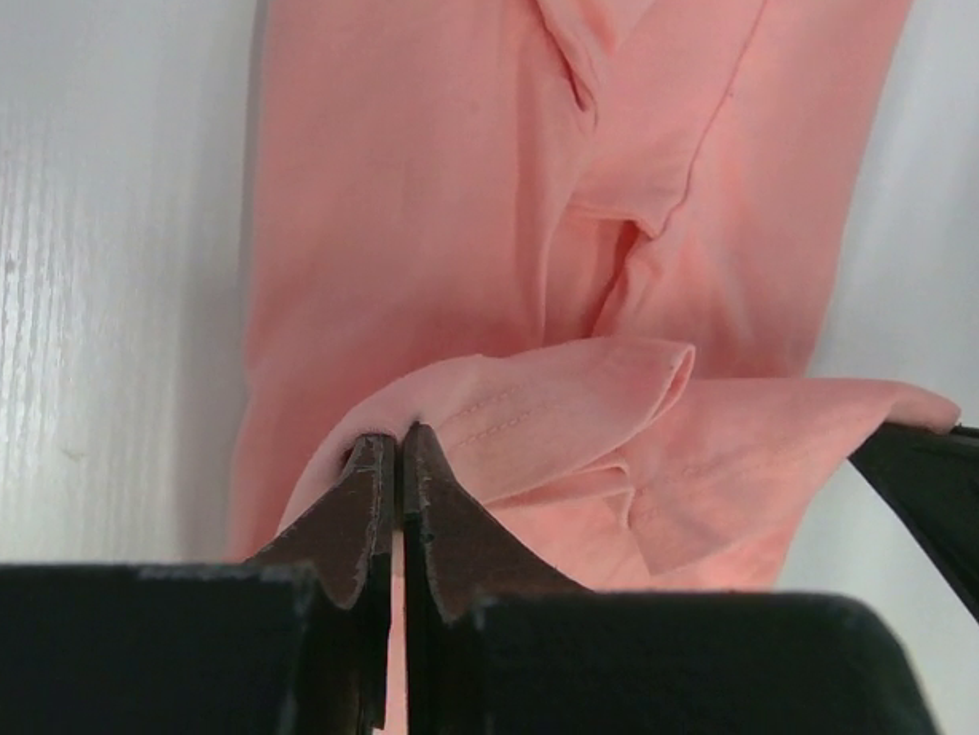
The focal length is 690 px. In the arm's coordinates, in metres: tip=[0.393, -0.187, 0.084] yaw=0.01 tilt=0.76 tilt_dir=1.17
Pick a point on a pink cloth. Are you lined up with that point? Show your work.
Pink cloth: at (546, 416)
Going straight down, the gripper lands at: (326, 374)
Gap right in the image ≈ 0.040 m
Gap up in the image ≈ 0.000 m
Image right, in the arm's axes = (cos(yaw), sin(yaw)) = (cos(0.01), sin(0.01)) = (1.000, 0.010)
Image up, in the arm's axes = (-sin(yaw), cos(yaw)) = (-0.010, 1.000)
Move = gap right · image right + gap up · image up = 0.040 · (1.000, 0.010) + 0.000 · (-0.010, 1.000) = (0.040, 0.000) m
Goal = tip + move = (0.393, -0.187) + (0.040, 0.000) = (0.433, -0.187) m
Distance to move = √(0.040² + 0.000²) = 0.040 m
Lined up (within 0.02 m)? 0.040 ≥ 0.02, so no
